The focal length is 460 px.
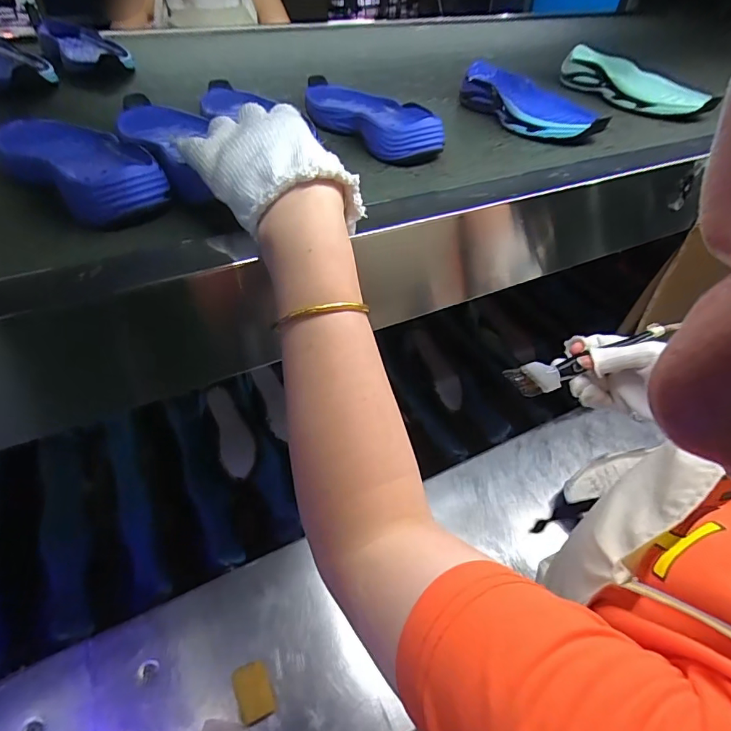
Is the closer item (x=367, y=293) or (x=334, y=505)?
(x=334, y=505)

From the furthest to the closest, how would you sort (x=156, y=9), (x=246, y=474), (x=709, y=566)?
1. (x=156, y=9)
2. (x=246, y=474)
3. (x=709, y=566)

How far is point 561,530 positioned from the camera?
0.528 meters

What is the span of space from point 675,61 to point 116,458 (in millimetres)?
1716

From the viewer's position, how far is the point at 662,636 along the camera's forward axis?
0.167 m

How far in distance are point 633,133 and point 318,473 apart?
1.794 feet

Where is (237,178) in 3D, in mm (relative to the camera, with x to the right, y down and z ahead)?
(-83, -121, 298)

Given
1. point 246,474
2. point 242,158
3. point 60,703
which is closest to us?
point 242,158

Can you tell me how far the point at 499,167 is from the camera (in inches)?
17.74

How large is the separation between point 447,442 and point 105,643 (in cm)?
53.5

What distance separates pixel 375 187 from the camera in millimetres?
397

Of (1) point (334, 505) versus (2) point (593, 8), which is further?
(2) point (593, 8)

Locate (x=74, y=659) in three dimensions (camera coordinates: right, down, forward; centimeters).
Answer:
(-31.2, 31.5, 49.6)

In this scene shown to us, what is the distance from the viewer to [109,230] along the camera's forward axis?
0.331 metres

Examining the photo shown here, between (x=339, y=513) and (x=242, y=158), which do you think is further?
(x=242, y=158)

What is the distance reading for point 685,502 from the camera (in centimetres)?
21.6

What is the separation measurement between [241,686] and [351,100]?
654 millimetres

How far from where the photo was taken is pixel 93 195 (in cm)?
32.1

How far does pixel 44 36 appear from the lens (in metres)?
0.649

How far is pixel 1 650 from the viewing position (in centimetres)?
55.0

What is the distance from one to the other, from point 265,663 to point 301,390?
0.403 metres

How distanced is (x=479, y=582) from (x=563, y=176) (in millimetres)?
372

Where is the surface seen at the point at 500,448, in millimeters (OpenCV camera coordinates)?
(210, 129, 720)
